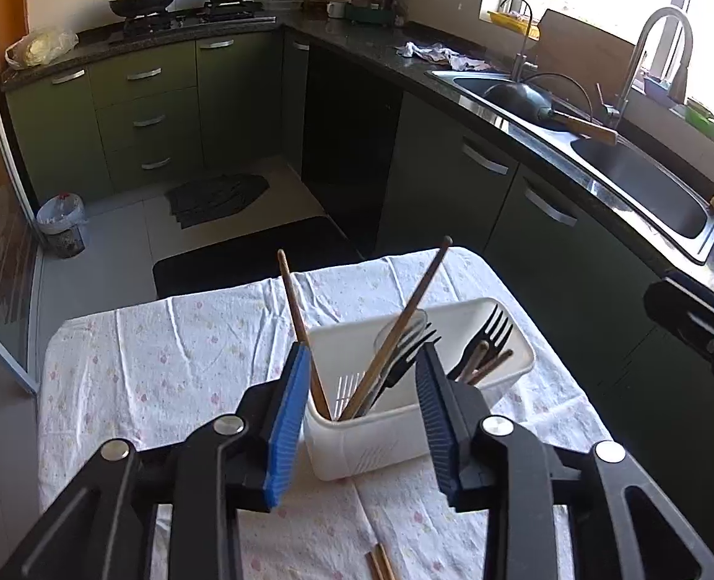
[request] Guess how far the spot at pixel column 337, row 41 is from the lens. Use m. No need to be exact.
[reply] approximately 1.11 meters
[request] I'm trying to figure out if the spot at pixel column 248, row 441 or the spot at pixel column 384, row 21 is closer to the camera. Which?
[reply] the spot at pixel column 248, row 441
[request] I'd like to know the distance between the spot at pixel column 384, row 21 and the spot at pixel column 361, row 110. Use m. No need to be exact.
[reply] approximately 0.74 meters
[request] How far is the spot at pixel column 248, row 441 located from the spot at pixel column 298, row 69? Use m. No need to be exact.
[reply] approximately 1.61 meters
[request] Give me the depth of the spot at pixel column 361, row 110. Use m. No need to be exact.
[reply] approximately 1.10 meters
